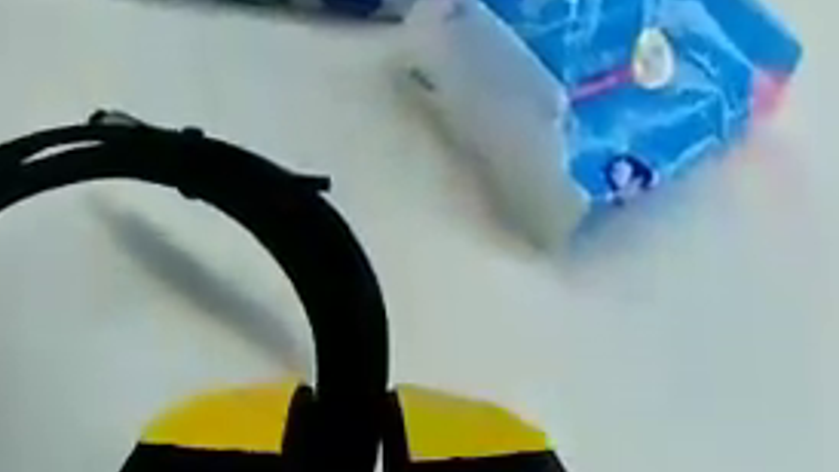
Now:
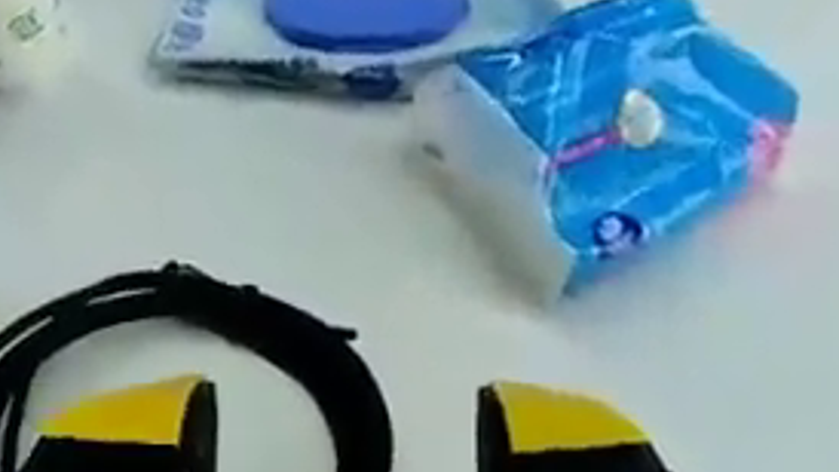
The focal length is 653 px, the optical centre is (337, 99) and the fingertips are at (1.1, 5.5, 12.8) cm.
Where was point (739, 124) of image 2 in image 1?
[742, 73]
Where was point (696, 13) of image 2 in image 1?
out of view
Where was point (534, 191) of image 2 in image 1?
[551, 128]
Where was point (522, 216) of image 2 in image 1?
[533, 153]
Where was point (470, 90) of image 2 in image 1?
[478, 15]
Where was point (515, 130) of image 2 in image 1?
[533, 61]
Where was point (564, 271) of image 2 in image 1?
[576, 214]
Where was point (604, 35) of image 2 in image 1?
out of view
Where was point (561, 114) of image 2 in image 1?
[577, 48]
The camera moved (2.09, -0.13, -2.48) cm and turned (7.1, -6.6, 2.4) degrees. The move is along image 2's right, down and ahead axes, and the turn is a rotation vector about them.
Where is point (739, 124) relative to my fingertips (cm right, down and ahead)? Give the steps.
In image 1: (742, 73)
Lens distortion: noticeable, but triangulation still works here
With the camera's turn undone = (742, 73) rotated by (-7.1, 6.6, -2.4) degrees = (855, 135)
Parallax in x = 855 − 739 = 116 px
Pixels from centre = 855 − 337 = 518 px
Depth = (focal length × move right − pixels from centre × move ahead) / parallax = (653 × 2.09 − 518 × (-2.48)) / 116 = (1364.77 − (-1284.64)) / 116 = 2649.41 / 116 = 22.8 cm
Right of the camera ≈ 16.2 cm
Down from the camera ≈ 1.0 cm
Offset = (right, down, depth) − fingertips = (16.2, 1.0, 22.8) − (1.1, 5.5, 12.8) = (15.1, -4.5, 10.0) cm
Between the fingers? no
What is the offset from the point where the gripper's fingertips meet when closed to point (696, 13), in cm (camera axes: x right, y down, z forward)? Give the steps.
In image 1: out of view, so can't triangulate
Depth ≈ 23.0 cm
Right of the camera ≈ 14.3 cm
Down from the camera ≈ -3.4 cm
Offset = (right, down, depth) − fingertips = (14.3, -3.4, 23.0) − (1.1, 5.5, 12.8) = (13.2, -8.9, 10.2) cm
Between the fingers? no
